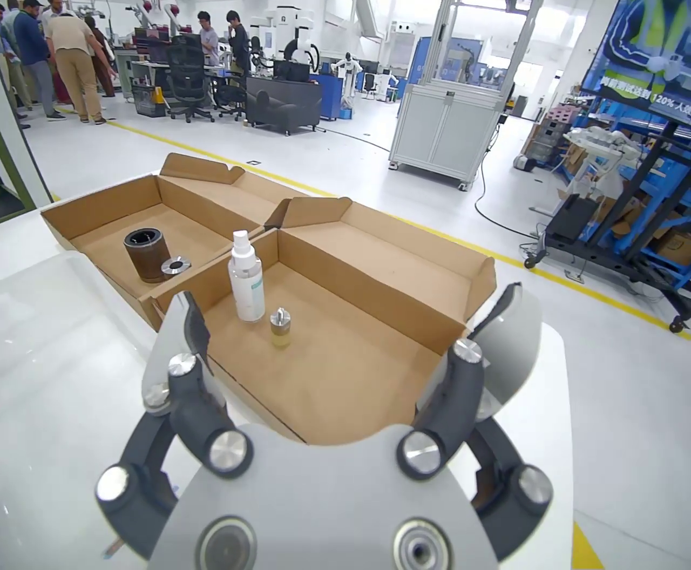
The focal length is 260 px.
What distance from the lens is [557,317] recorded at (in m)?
1.397

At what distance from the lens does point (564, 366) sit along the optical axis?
37.4cm

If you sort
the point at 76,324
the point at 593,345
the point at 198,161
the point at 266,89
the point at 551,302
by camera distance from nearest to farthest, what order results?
the point at 76,324
the point at 198,161
the point at 593,345
the point at 551,302
the point at 266,89

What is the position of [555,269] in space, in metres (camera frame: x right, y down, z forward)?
(1.572, -0.042, 1.770)

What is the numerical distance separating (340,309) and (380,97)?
6737mm

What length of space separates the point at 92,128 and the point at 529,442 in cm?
452.2

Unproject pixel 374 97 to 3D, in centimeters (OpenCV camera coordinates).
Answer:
(87.2, -404.9, 573.8)

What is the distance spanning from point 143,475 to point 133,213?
62.1 centimetres

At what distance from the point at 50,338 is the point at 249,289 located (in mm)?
263

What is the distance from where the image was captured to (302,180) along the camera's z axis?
2.358 metres

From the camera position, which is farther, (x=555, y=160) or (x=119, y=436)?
(x=555, y=160)

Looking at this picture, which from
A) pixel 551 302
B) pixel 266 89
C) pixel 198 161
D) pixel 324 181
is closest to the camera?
pixel 198 161

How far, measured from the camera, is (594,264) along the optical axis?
1.886 meters

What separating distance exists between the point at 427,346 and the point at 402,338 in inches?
1.40

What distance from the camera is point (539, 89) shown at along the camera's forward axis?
4.294 metres

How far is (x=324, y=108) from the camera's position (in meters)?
4.466

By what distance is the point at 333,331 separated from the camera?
1.216 feet

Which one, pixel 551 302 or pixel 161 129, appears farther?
pixel 161 129

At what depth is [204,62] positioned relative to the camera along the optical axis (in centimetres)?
338.5

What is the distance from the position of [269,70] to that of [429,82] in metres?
2.538

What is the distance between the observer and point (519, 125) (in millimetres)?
5084

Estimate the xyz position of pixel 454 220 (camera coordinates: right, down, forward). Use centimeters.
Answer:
(98.9, -46.1, 214.0)

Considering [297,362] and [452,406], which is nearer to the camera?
[452,406]
